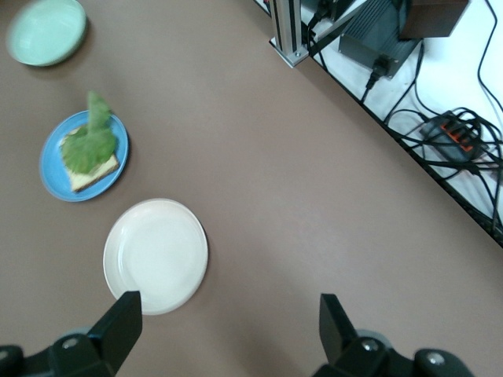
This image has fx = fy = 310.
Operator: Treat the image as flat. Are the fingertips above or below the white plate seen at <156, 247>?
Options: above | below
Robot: below
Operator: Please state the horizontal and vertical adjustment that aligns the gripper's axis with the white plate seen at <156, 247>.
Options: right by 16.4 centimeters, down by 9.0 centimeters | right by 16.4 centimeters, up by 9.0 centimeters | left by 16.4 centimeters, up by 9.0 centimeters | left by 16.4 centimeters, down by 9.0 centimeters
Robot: left by 16.4 centimeters, down by 9.0 centimeters
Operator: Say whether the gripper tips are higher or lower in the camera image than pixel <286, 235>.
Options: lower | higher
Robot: lower
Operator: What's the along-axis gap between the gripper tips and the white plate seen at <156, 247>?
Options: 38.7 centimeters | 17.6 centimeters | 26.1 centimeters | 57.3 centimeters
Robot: 38.7 centimeters
